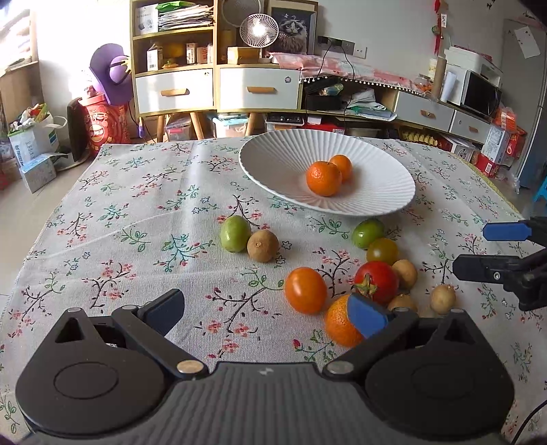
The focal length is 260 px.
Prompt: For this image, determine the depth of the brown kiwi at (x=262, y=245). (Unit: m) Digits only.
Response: 0.207

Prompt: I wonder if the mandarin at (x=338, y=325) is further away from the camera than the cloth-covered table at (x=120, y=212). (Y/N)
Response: N

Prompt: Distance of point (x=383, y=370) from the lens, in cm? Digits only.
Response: 5.2

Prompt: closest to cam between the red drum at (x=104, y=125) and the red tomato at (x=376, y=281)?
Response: red tomato

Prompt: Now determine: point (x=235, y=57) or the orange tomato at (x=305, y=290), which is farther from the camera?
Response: point (x=235, y=57)

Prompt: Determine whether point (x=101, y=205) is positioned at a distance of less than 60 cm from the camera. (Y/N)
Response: Y

